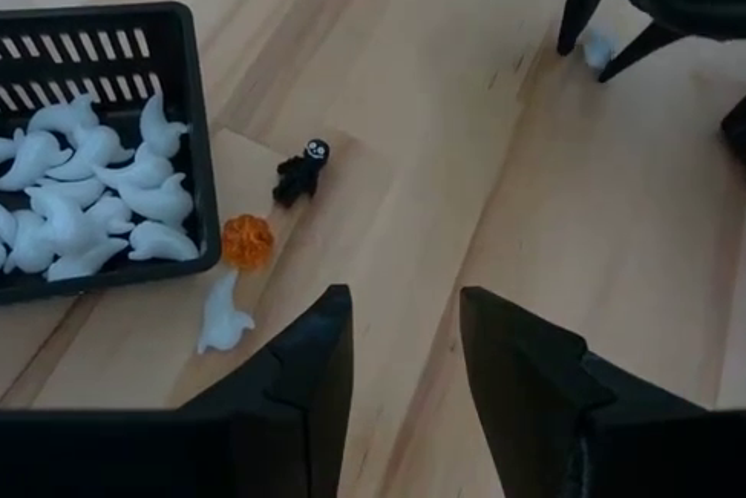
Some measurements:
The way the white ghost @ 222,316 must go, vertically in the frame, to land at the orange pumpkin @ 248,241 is up.
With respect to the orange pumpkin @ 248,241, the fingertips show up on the right side of the frame.
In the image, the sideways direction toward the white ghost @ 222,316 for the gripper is left.
